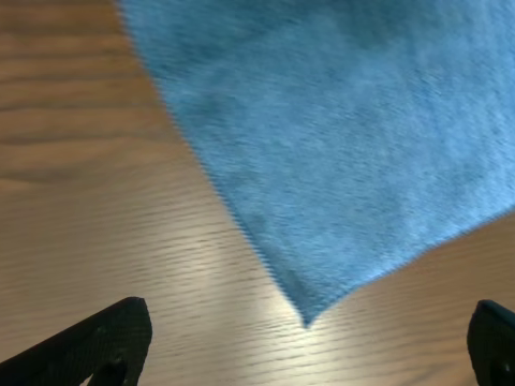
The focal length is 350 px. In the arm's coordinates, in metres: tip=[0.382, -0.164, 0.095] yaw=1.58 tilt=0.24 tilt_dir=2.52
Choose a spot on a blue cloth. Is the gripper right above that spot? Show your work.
Blue cloth: pixel (383, 118)
Where the gripper would land: (278, 206)
Offset right in the image ~ 0.055 m
Offset up in the image ~ 0.048 m
Image right, in the arm's axes = (cos(yaw), sin(yaw)) = (cos(1.58), sin(1.58)) = (-0.009, 1.000)
Image up, in the arm's axes = (-sin(yaw), cos(yaw)) = (-1.000, -0.009)
Move = offset right * image right + offset up * image up = 0.055 * (-0.009, 1.000) + 0.048 * (-1.000, -0.009) = (-0.048, 0.055) m
Target = tip + move = (0.382, -0.164) + (-0.048, 0.055) = (0.334, -0.109) m
Length of the move = sqrt((-0.048)**2 + 0.055**2) = 0.073 m
Lined up (within 0.02 m)? 0.073 >= 0.02, so no
